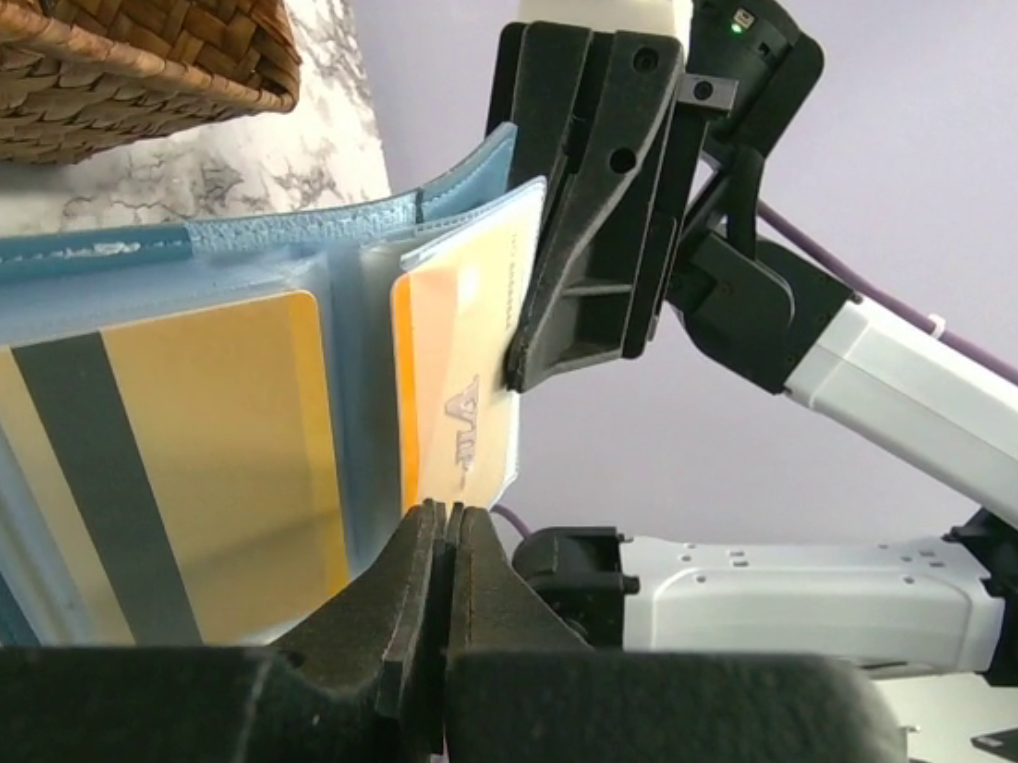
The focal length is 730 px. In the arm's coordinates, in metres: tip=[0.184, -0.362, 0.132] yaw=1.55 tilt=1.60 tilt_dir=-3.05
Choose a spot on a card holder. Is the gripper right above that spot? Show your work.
Card holder: pixel (6, 331)
Where the gripper would land: (275, 551)
Error right in the picture ≈ -0.069 m
Error up in the picture ≈ -0.010 m, after correcting for the viewing angle (in raw pixels, the point is above the landing spot)
Picture right, in the arm's axes = (cos(yaw), sin(yaw)) = (cos(1.55), sin(1.55)) = (0.021, 1.000)
Picture up, in the arm's axes = (-sin(yaw), cos(yaw)) = (-1.000, 0.021)
Move = error right × picture right + error up × picture up = -0.069 × (0.021, 1.000) + (-0.010) × (-1.000, 0.021) = (0.009, -0.069) m
New position = tip + move = (0.184, -0.362) + (0.009, -0.069) = (0.193, -0.431) m
Length of the move = √(0.009² + (-0.069)²) = 0.070 m
Lined up (within 0.02 m)? 0.070 ≥ 0.02, so no
